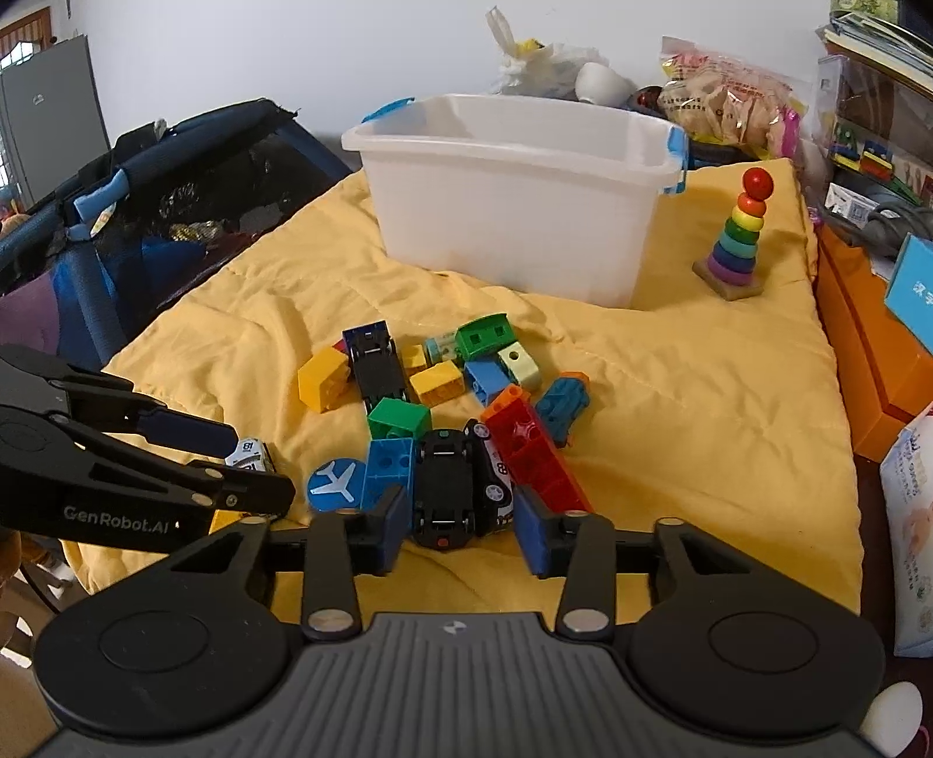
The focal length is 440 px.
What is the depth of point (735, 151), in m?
0.455
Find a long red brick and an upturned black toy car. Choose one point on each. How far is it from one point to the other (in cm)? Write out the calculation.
Long red brick: at (536, 455), depth ≈ 20.9 cm
Upturned black toy car: at (446, 490), depth ≈ 21.3 cm
Difference across the image ≈ 4.7 cm
Depth difference = 21.3 - 20.9 = 0.4 cm
Total distance = sqrt(difference across the image^2 + depth difference^2) = sqrt(4.7^2 + 0.4^2) = 4.7 cm
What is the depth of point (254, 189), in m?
0.967
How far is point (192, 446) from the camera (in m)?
0.185
